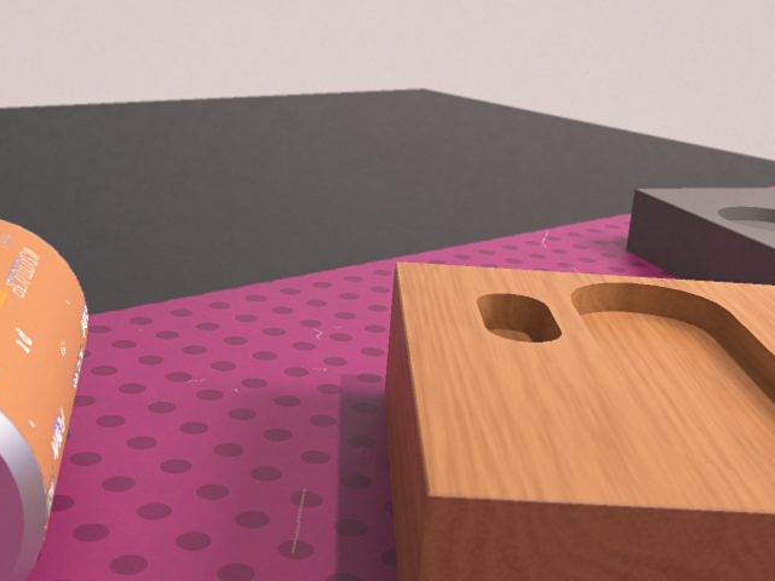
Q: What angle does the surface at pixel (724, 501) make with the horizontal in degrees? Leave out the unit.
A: 1
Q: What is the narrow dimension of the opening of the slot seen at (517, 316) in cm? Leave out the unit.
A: 2.2
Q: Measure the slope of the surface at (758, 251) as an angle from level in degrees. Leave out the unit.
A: 90
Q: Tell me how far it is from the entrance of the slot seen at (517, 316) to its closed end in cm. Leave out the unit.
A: 1.2
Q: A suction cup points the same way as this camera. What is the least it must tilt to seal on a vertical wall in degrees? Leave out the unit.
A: 18
